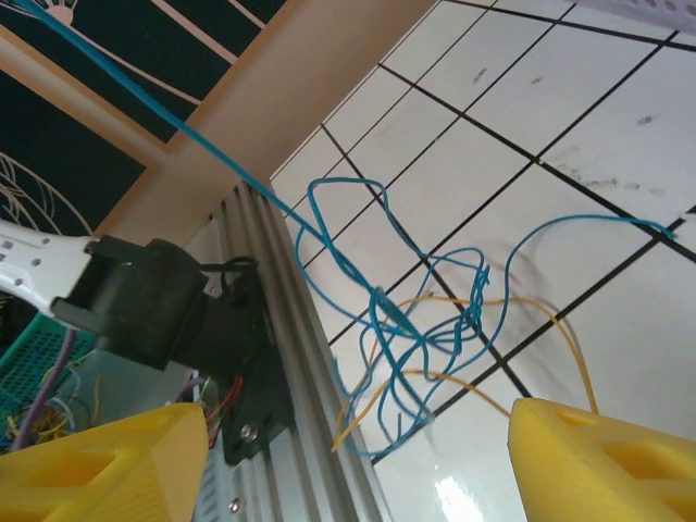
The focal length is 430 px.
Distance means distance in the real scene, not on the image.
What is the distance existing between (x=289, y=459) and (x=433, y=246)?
182mm

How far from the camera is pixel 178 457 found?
0.081 meters

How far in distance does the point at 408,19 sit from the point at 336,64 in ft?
0.357

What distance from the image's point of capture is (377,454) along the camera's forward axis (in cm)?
25.6

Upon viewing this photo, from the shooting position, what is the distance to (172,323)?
30.8cm

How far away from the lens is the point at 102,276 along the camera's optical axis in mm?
301

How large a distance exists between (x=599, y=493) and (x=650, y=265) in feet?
0.610

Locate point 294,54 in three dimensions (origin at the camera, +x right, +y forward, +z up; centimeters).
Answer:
(-7.0, 55.8, 27.5)

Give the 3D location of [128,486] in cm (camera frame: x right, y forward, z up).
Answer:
(-3.3, 6.4, -3.3)

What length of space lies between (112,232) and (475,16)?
1.794 feet

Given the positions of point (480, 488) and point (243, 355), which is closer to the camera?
point (480, 488)

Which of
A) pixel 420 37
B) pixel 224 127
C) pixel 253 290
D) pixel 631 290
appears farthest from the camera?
pixel 224 127

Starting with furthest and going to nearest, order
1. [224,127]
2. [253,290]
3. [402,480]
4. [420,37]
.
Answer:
[224,127] → [420,37] → [253,290] → [402,480]

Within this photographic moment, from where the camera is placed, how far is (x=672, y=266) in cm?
20.0

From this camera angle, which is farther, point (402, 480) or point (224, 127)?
point (224, 127)

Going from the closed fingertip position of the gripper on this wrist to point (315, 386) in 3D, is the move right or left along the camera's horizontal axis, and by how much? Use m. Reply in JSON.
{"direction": "left", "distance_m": 0.026}

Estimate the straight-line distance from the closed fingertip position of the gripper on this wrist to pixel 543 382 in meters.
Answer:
0.156

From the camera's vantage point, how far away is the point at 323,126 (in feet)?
1.768

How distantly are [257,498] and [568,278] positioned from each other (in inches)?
9.93

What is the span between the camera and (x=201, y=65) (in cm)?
53.5

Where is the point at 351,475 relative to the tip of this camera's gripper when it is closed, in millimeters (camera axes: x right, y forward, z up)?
(0, 167, -93)

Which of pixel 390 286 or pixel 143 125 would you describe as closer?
pixel 390 286

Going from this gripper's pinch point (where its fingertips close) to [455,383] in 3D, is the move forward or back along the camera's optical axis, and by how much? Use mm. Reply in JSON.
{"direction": "forward", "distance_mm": 153}

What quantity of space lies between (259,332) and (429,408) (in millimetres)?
186

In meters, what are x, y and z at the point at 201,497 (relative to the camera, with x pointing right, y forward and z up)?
(-0.117, 0.342, -0.186)

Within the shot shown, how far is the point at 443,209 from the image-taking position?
0.323m

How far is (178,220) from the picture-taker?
2.098 ft
